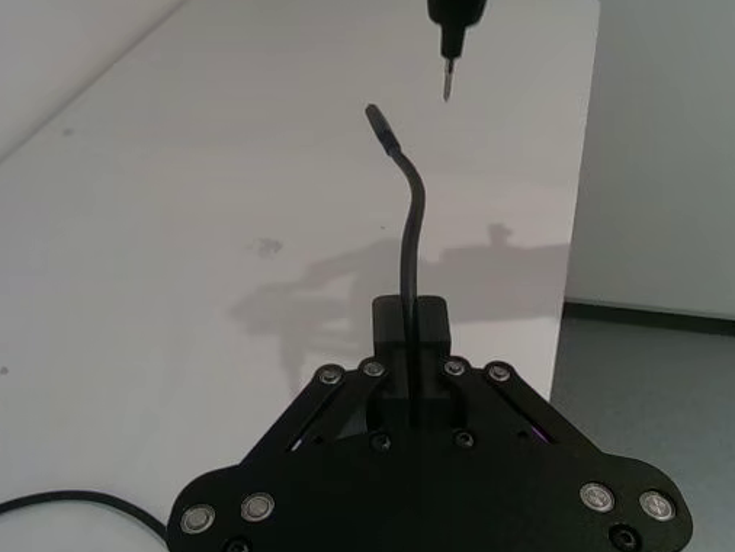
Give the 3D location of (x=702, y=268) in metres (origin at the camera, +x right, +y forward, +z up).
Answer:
(0.632, 1.047, 0.015)

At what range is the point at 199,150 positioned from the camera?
1.790ft

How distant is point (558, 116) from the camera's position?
52.8 cm

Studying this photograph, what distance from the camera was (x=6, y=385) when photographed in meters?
0.340

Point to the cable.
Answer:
(413, 225)

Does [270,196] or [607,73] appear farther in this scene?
[607,73]

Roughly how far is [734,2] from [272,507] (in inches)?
36.58

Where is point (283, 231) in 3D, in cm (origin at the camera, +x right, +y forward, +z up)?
(-6.5, 45.3, 3.5)

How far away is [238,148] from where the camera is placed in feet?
1.803

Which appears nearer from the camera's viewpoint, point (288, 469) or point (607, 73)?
point (288, 469)

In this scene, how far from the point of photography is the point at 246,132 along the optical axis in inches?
22.44

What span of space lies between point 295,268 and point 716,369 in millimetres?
1051

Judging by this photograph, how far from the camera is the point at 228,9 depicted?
0.793m

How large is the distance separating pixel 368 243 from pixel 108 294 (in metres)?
0.187

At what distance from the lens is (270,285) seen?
1.330ft

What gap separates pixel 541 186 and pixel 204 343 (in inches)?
11.47

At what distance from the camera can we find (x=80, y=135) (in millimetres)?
560

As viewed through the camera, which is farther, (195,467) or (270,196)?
(270,196)
